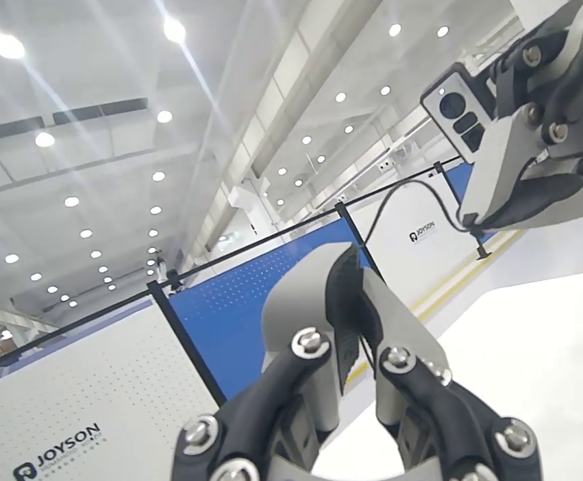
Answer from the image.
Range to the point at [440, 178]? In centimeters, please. 322
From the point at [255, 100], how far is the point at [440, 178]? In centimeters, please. 317
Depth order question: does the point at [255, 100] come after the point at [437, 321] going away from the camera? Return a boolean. true
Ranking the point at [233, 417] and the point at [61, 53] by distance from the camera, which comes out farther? point at [61, 53]
